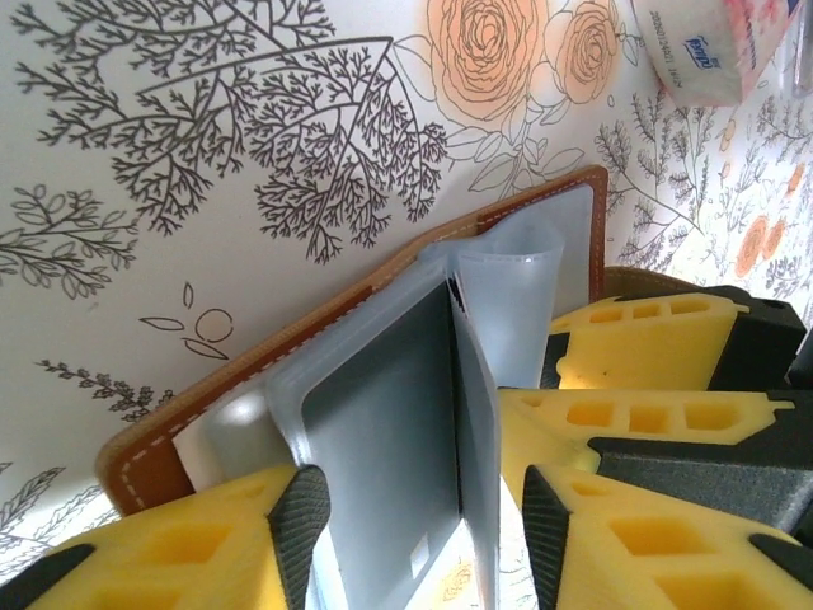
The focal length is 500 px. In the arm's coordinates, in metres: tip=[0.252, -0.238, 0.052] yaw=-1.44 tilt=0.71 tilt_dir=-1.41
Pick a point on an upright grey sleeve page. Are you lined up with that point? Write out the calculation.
Upright grey sleeve page: at (382, 421)
Spot straight below the gripper: (364, 439)
Gap right in the picture: about 0.006 m
Gap up in the picture: about 0.001 m
Picture right, in the arm's axes = (cos(yaw), sin(yaw)) = (cos(-1.44), sin(-1.44)) = (0.130, -0.991)
Picture up, in the arm's axes = (-sin(yaw), cos(yaw)) = (0.991, 0.130)
Move = gap right * picture right + gap up * picture up = 0.006 * (0.130, -0.991) + 0.001 * (0.991, 0.130) = (0.002, -0.006) m
Target = tip + move = (0.252, -0.238) + (0.002, -0.006) = (0.254, -0.244) m
Distance to move = sqrt(0.002^2 + (-0.006)^2) = 0.006 m
Lined up (within 0.02 m)? 0.006 < 0.02, so yes
